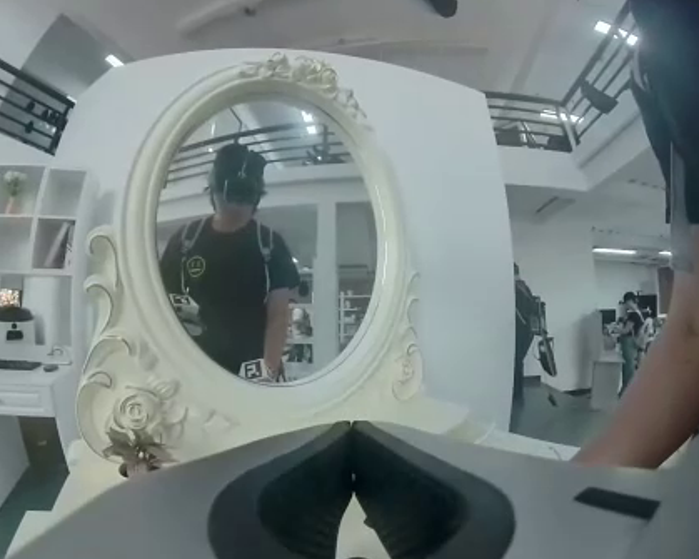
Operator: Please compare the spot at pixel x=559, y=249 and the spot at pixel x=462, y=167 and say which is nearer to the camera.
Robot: the spot at pixel x=462, y=167
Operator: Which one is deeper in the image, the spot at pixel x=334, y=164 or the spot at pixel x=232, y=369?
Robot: the spot at pixel x=334, y=164
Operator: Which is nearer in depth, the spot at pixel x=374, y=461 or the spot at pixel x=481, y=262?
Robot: the spot at pixel x=374, y=461
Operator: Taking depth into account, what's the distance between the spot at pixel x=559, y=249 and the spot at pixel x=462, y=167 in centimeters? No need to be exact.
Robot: 374cm
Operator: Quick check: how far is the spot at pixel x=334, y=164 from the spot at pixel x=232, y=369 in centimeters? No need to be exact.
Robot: 48cm
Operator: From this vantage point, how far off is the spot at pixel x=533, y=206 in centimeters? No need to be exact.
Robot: 303cm
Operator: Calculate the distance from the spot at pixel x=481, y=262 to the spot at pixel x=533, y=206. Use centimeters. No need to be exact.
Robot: 320cm
